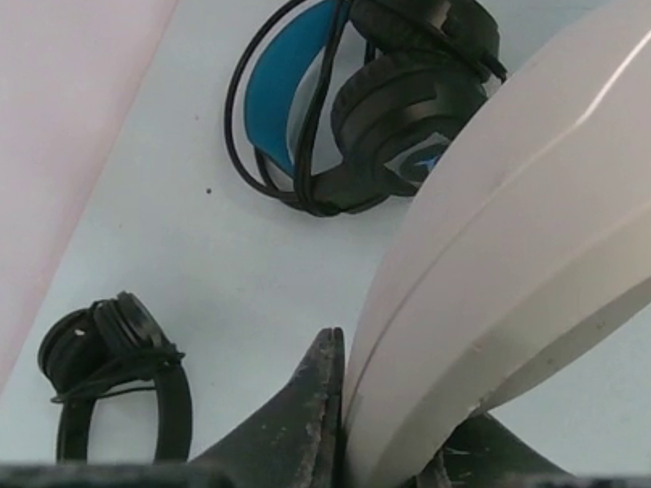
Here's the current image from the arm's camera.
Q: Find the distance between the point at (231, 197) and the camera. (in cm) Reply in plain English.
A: The camera is 58 cm from the point at (231, 197).
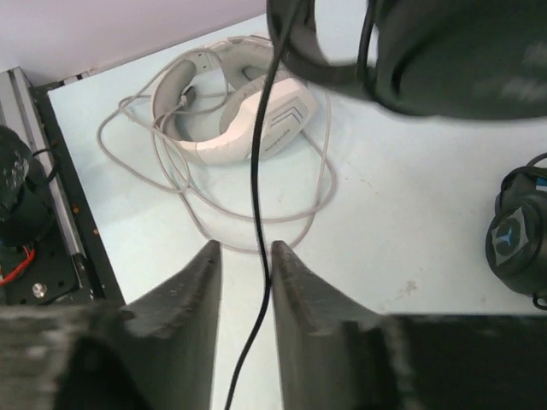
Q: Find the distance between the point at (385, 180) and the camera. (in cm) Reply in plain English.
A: The camera is 46 cm from the point at (385, 180).
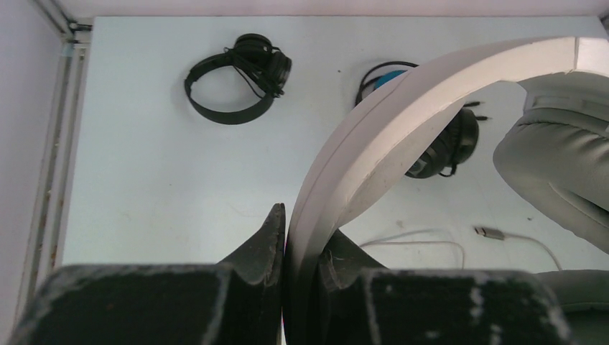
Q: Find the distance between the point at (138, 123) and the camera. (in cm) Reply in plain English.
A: The camera is 50 cm from the point at (138, 123).
